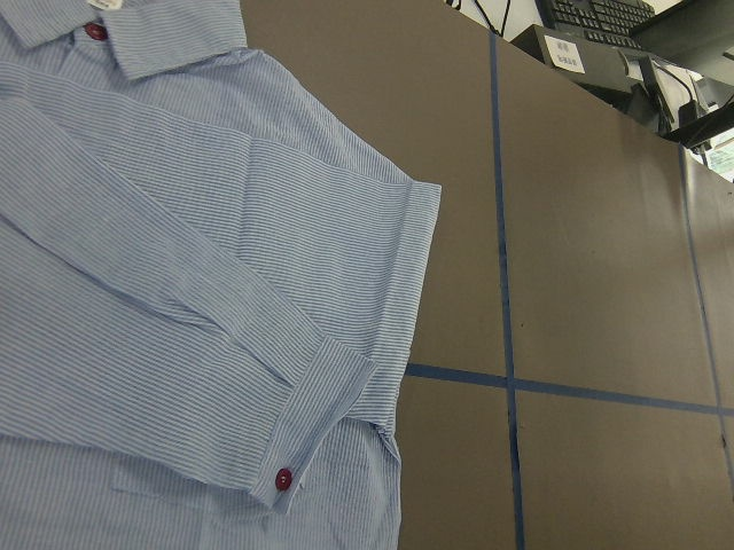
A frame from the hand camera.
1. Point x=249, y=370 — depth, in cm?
About 33.4 centimetres
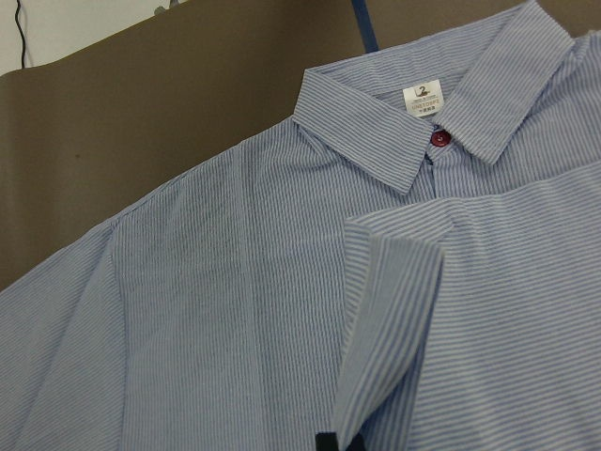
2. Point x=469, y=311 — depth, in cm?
About 26.2 centimetres
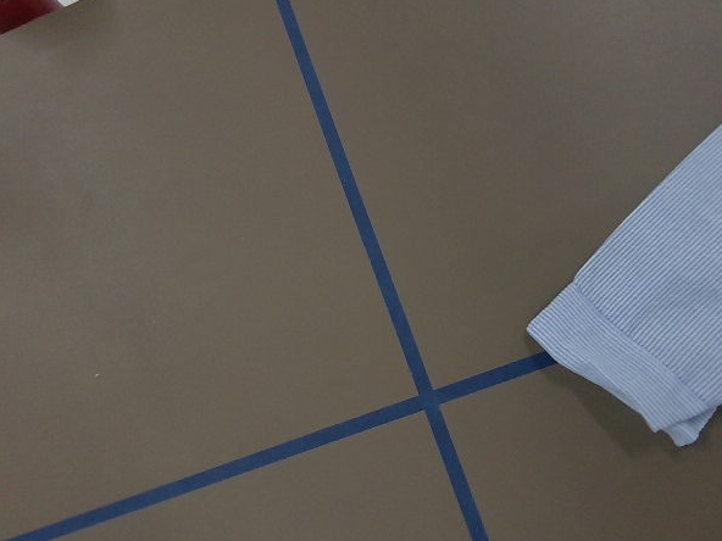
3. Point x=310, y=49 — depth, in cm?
About 39.8 centimetres
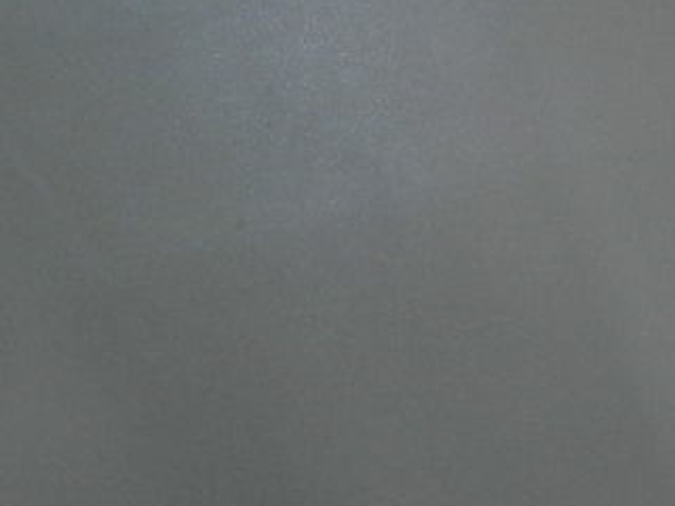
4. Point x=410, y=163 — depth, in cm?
About 31.7 centimetres
